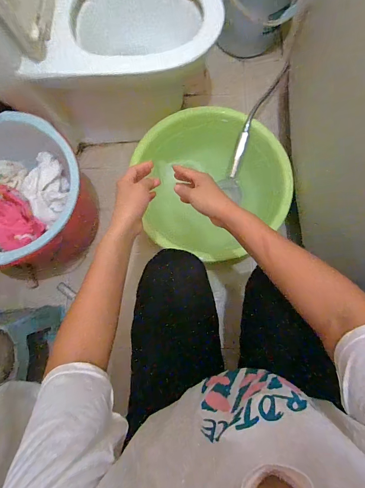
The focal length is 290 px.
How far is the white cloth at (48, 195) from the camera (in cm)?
75.1
